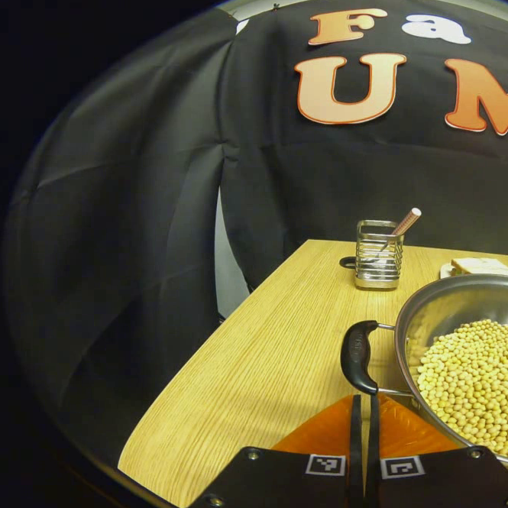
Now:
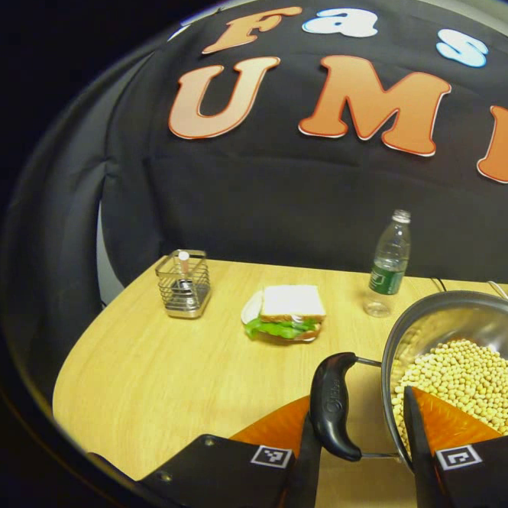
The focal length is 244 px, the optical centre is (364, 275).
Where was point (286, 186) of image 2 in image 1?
[438, 173]
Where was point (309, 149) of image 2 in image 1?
[455, 140]
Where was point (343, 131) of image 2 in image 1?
[483, 126]
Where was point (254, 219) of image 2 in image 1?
[407, 204]
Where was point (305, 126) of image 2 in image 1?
[450, 119]
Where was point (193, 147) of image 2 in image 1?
[334, 132]
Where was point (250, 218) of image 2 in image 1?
[403, 204]
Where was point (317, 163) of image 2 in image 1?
[465, 154]
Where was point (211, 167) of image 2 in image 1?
[358, 152]
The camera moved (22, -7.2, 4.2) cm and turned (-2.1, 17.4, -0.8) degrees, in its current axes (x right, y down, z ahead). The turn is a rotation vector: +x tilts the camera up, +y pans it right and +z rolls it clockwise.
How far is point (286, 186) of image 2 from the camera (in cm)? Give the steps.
In image 1: (438, 173)
Lens distortion: too large to triangulate
Depth ≈ 55.3 cm
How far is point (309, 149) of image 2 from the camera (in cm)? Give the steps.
In image 1: (455, 140)
Lens distortion: too large to triangulate
Depth ≈ 50.8 cm
